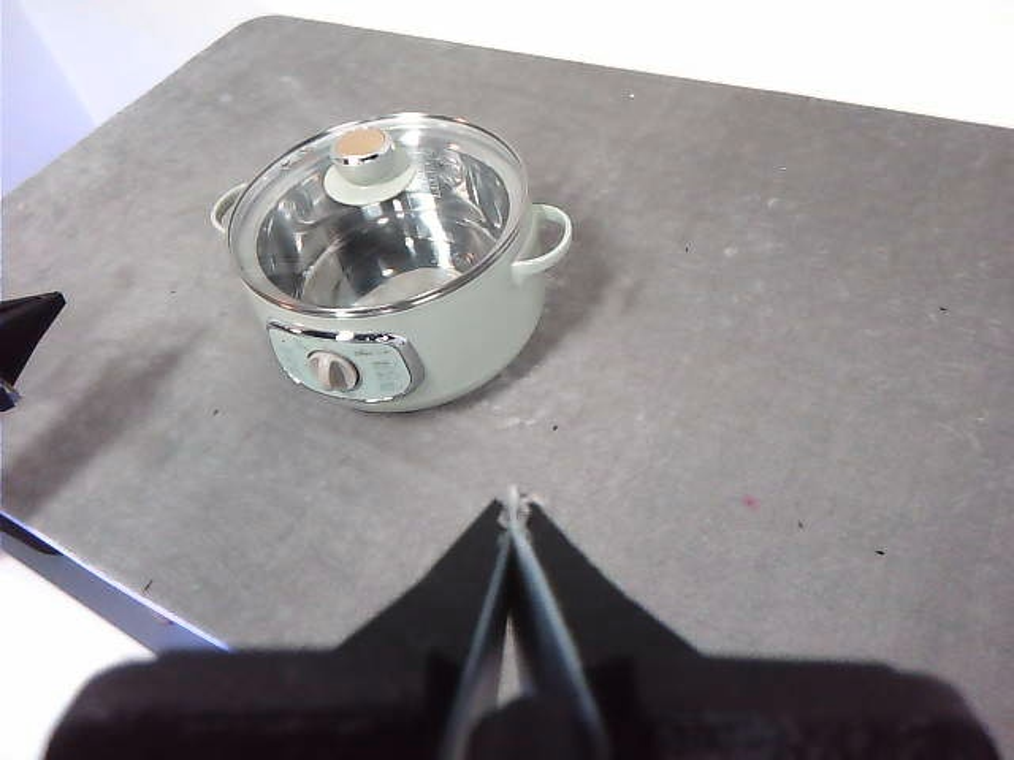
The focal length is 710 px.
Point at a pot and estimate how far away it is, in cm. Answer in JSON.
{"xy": [388, 277], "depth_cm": 66.3}
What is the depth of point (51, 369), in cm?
67.1
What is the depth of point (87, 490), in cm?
58.5
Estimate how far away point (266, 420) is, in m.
0.609
